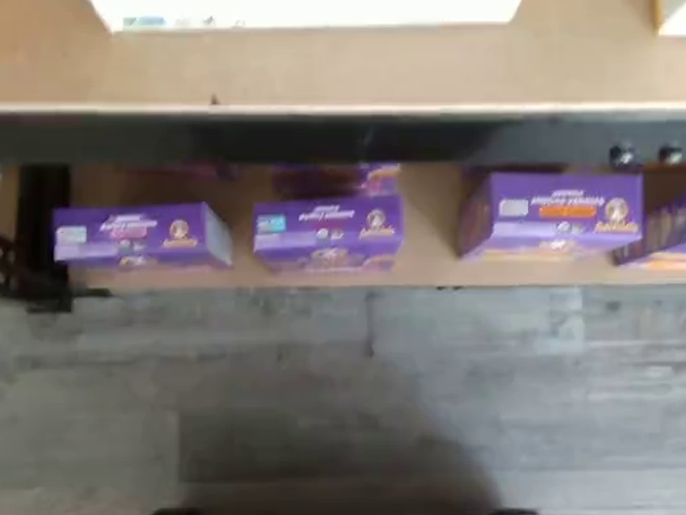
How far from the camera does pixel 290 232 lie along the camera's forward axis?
2.407 ft

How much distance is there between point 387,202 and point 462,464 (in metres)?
0.40

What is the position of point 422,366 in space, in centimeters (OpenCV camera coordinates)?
(10.0, 13.8, 99.5)

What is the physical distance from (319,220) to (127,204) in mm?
321

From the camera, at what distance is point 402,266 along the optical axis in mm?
940

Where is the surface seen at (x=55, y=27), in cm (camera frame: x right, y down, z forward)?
(-10.3, -8.3, 29.1)

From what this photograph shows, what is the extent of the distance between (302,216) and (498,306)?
0.37 meters

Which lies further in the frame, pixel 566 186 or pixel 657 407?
pixel 657 407

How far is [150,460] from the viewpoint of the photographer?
3.217ft

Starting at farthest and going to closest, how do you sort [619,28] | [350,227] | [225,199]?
[225,199] → [350,227] → [619,28]

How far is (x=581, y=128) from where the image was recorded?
312 mm

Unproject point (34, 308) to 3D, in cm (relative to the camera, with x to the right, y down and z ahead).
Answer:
(-37.5, 6.3, 96.9)

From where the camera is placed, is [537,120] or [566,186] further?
[566,186]

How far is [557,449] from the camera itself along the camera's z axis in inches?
38.56

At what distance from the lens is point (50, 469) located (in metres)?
0.98

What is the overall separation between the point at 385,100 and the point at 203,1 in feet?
0.23

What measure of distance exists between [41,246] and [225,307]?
0.23 meters

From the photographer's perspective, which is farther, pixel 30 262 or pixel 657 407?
pixel 657 407

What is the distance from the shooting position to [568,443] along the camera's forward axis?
980 mm

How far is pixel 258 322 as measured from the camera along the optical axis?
1.00 meters

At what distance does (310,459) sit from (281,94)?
75.9 centimetres

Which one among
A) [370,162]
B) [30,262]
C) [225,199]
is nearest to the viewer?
[370,162]

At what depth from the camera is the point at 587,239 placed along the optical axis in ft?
2.46
